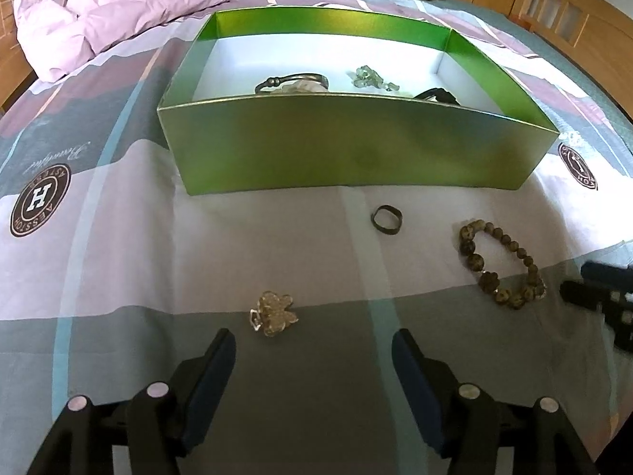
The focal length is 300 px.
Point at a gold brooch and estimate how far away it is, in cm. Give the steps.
Position in the image: (270, 317)
Edges: (262, 295), (283, 329)
Size in pixels = √((283 − 262)² + (329 − 295)²) = 40 px
Real size ≈ 2.0 cm
Depth = focal length × real size ÷ size in pixels = 300 × 2.0 ÷ 40 = 15.0 cm
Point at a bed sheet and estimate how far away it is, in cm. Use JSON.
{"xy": [313, 472], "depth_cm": 11.4}
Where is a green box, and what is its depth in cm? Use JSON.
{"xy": [252, 141], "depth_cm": 15.2}
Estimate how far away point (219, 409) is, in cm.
12.6
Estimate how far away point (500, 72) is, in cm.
19.6
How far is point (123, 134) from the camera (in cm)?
21.4
